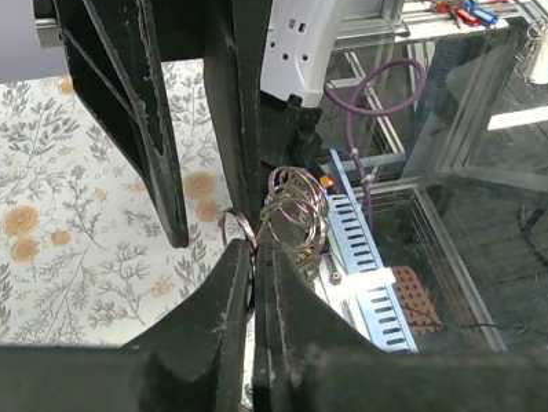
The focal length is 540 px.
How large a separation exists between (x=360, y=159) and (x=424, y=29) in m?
0.295

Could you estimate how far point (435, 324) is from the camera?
1.753 feet

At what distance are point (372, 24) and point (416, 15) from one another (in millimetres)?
76

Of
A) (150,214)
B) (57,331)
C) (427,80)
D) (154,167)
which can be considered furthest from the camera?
(427,80)

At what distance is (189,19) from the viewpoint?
159 mm

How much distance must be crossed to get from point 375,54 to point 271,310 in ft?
2.471

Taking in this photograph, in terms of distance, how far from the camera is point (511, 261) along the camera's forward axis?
583mm

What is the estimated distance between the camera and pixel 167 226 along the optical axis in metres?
0.155

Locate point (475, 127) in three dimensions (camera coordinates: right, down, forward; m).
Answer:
(0.265, -0.104, 0.703)

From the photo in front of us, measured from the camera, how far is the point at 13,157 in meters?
0.648

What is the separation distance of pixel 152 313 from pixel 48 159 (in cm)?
25.3

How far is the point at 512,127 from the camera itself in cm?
70.5

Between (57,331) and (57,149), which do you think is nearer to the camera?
(57,331)

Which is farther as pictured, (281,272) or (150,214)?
(150,214)

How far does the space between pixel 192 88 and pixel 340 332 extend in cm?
68.0

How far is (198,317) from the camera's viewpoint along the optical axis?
0.292 ft

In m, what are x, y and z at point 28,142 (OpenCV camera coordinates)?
(-0.309, -0.080, 0.662)

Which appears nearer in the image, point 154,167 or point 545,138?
point 154,167

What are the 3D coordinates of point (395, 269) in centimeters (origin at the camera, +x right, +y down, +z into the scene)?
(12.8, 6.6, 56.9)

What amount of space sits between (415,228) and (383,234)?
3.9cm

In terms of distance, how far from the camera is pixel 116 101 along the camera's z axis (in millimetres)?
176

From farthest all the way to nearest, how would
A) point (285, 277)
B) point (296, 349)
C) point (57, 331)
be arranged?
point (57, 331), point (285, 277), point (296, 349)

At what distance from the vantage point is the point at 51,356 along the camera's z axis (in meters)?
0.033
